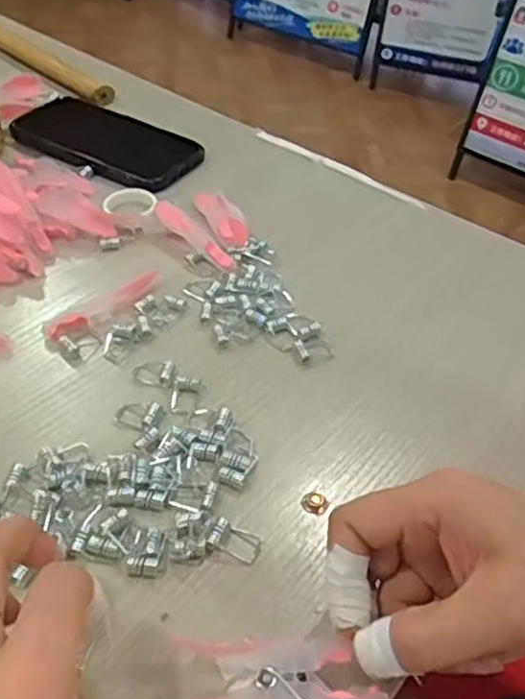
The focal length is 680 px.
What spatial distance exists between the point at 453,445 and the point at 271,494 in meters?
0.100

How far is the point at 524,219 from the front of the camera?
2004 millimetres

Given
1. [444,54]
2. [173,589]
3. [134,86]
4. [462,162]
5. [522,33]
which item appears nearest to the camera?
[173,589]

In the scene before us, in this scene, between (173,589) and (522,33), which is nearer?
(173,589)

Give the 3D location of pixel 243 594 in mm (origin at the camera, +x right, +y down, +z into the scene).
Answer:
(-8, 104, 291)

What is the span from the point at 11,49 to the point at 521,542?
66.2cm

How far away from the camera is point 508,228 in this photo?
6.732 feet

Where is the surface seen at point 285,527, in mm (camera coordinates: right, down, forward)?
(11, 81, 314)

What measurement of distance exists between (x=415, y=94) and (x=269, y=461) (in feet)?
8.042

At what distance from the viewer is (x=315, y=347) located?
392 millimetres

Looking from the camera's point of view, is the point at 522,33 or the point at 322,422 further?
the point at 522,33

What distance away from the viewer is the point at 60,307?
417mm

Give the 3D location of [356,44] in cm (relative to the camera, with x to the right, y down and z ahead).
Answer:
(35.5, -114.8, 255.5)

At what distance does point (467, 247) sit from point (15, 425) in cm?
32.4

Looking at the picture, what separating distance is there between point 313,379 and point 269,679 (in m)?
0.172

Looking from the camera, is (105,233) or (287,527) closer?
(287,527)

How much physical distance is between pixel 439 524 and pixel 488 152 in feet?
6.377

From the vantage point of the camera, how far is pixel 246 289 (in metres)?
0.424

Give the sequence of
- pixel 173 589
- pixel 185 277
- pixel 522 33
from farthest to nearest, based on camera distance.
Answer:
pixel 522 33, pixel 185 277, pixel 173 589

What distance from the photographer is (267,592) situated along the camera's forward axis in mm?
291

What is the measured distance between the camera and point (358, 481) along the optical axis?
329 millimetres

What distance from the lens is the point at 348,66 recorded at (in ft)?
8.595

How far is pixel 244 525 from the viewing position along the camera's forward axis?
0.314m
